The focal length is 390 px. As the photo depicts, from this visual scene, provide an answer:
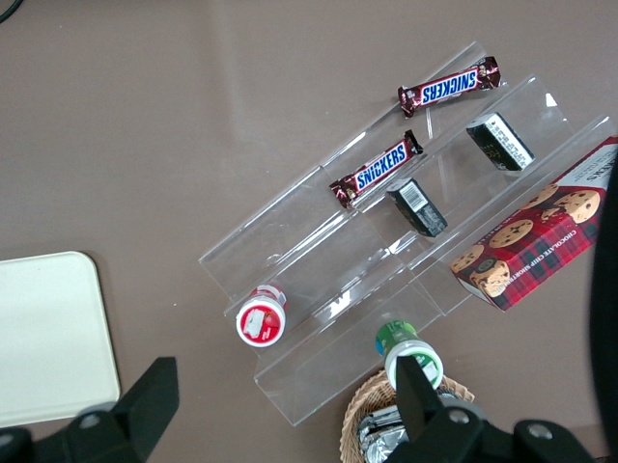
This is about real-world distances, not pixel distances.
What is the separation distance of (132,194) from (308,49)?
338 millimetres

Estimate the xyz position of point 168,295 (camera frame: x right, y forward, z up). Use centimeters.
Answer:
(-22.5, 59.1, -10.3)

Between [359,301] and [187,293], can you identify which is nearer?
[359,301]

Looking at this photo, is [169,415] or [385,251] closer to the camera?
[169,415]

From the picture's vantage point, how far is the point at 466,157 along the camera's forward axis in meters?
0.580

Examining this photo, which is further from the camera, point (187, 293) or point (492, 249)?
point (187, 293)

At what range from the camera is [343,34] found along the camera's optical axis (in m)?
0.563

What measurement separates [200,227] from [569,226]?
1.535 feet

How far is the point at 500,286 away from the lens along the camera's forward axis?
14.50 inches

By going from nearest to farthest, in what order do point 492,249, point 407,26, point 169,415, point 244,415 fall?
point 169,415 → point 492,249 → point 407,26 → point 244,415

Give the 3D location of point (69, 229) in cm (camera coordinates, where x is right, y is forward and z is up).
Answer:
(-36.9, 57.9, -0.1)

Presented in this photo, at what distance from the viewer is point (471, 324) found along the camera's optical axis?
604 millimetres

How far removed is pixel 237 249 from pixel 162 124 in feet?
0.702

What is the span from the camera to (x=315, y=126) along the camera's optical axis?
57.5 centimetres

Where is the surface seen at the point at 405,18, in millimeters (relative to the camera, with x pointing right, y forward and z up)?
(132, 563, 307)

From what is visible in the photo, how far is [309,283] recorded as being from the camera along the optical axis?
59.2 cm

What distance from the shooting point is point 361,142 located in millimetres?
574

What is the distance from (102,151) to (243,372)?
0.398m

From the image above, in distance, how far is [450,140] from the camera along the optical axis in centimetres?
56.3

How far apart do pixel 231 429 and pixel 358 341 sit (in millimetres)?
276

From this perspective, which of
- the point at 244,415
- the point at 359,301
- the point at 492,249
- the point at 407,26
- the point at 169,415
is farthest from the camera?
the point at 244,415

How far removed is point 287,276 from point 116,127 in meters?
0.335

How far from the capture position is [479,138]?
458 millimetres
